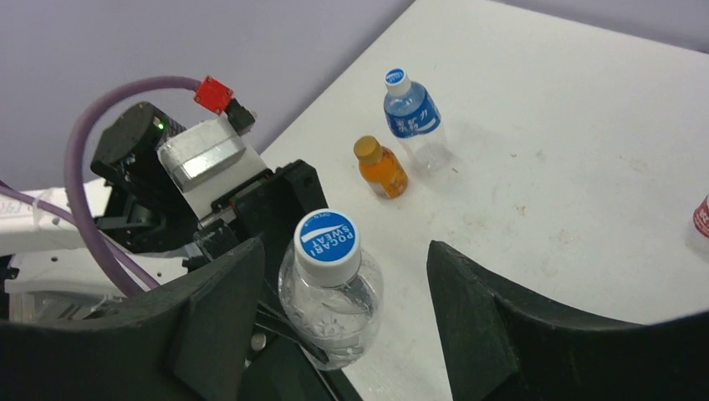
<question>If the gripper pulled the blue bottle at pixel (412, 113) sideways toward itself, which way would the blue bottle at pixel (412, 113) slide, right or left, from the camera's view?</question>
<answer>Left.</answer>
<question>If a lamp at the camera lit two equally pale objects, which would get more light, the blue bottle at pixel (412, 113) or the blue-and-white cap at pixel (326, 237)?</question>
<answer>The blue-and-white cap.</answer>
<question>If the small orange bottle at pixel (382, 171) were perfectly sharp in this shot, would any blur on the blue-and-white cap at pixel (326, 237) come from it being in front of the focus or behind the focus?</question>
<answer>In front of the focus.</answer>
